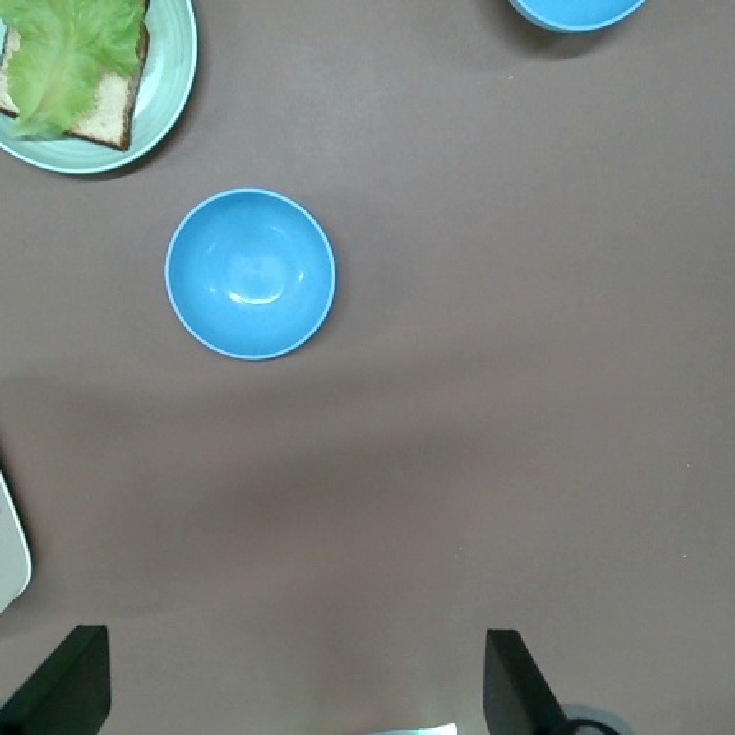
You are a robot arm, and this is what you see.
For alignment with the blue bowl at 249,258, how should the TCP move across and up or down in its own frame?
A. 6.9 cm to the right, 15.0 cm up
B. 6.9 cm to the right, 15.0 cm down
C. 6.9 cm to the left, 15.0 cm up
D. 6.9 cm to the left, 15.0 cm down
C

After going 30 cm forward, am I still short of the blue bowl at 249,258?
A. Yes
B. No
A

